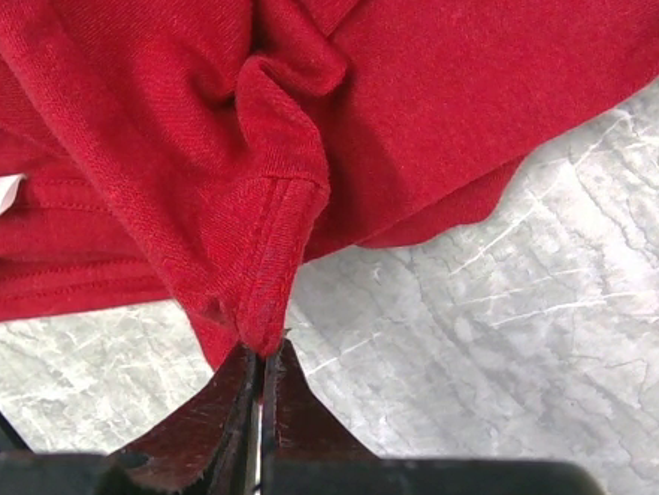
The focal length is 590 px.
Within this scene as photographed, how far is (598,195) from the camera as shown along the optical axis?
0.608 feet

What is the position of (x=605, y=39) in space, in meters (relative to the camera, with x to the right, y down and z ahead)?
(0.069, -0.052, 0.155)

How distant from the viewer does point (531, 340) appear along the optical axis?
203 millimetres

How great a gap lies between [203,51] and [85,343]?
0.133 meters

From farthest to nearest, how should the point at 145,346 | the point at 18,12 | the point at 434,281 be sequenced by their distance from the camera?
the point at 145,346 → the point at 434,281 → the point at 18,12

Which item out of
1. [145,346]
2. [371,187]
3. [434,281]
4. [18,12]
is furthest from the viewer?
[145,346]

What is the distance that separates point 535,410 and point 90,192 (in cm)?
17.0

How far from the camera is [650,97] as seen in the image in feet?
0.576

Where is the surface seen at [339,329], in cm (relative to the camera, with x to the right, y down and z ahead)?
(0.3, 3.0, 21.1)

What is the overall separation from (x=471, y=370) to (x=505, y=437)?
30mm

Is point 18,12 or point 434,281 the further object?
point 434,281

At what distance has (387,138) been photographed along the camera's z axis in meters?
0.169

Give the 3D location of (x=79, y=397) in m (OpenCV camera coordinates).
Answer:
(-0.105, 0.063, 0.237)

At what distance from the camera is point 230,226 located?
0.150 meters

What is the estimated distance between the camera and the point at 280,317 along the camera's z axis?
0.441 ft

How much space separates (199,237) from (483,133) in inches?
3.21

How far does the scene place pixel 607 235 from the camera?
189mm

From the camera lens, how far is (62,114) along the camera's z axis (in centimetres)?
14.6

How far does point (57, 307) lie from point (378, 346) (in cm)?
11.9

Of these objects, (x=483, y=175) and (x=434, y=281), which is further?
(x=434, y=281)

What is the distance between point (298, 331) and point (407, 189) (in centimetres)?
7.2

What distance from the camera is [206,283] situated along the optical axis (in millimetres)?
150

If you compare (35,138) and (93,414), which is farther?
(93,414)
